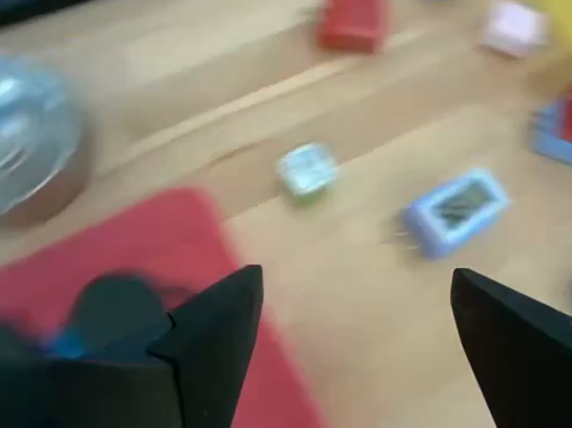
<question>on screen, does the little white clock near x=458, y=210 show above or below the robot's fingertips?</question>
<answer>above</answer>
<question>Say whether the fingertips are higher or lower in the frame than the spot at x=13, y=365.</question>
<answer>higher</answer>
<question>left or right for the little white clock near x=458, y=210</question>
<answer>right</answer>
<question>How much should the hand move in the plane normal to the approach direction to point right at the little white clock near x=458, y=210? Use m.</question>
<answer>0.093 right, 0.040 down</answer>
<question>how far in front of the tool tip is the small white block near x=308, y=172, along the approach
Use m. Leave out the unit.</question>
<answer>0.182</answer>
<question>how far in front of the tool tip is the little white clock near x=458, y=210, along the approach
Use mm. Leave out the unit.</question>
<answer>177</answer>
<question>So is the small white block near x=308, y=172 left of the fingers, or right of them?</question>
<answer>left</answer>
